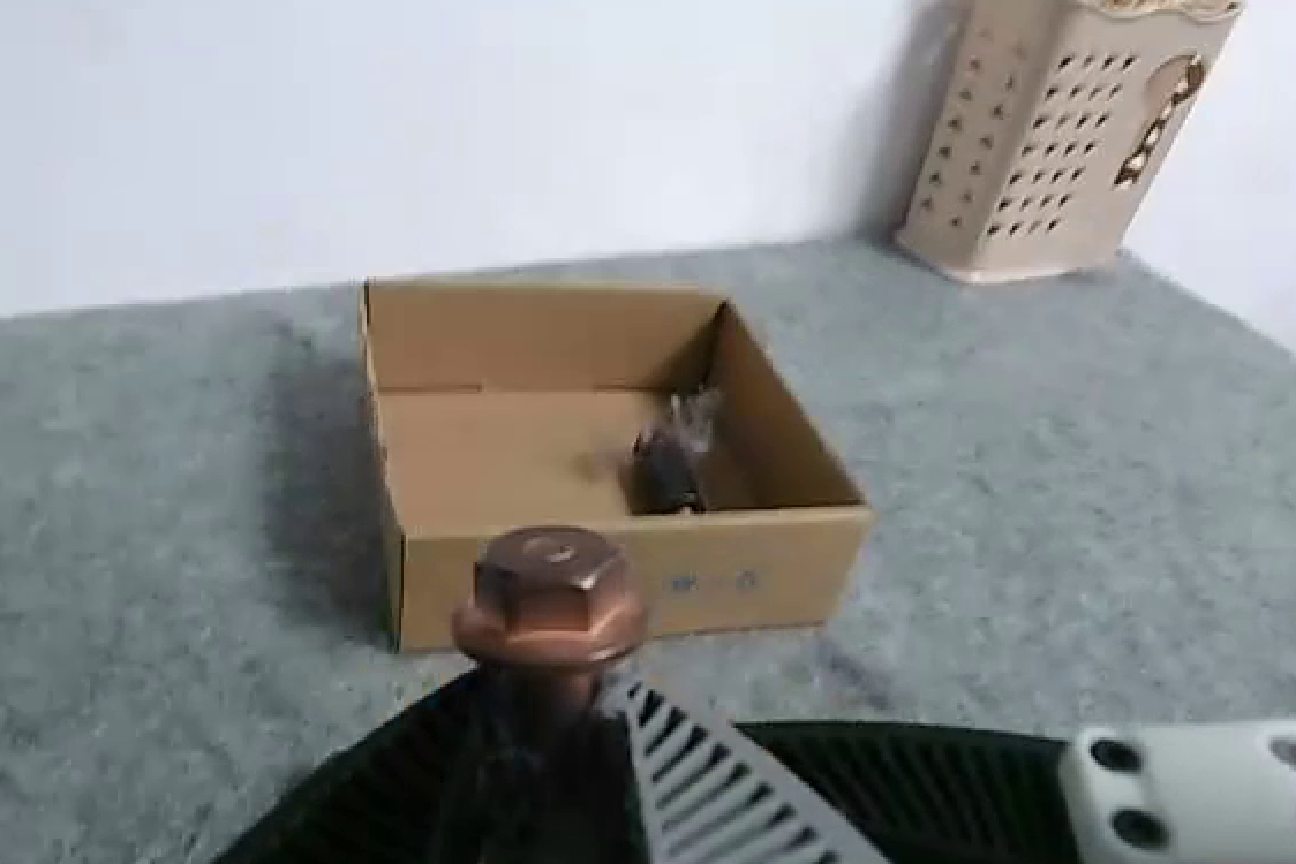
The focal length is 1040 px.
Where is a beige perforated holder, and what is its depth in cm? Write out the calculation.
Position in the image: (1061, 123)
Edges: (950, 80), (1171, 148)
Size in pixels = sqrt((1171 - 950)^2 + (148 - 80)^2) = 231 px
Real size: about 13.3 cm
Distance = focal length * real size / size in pixels = 1040 * 13.3 / 231 = 59.9 cm
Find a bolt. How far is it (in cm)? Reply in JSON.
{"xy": [547, 602], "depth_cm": 10.6}
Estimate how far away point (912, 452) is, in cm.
46.0
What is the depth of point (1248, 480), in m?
0.479
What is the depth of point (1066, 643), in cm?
37.6
